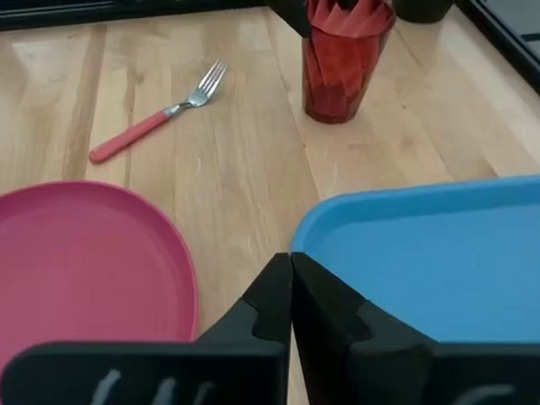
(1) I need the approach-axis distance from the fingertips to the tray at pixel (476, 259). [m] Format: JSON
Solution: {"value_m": 0.179}
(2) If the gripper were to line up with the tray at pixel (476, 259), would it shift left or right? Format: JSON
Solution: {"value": "right"}
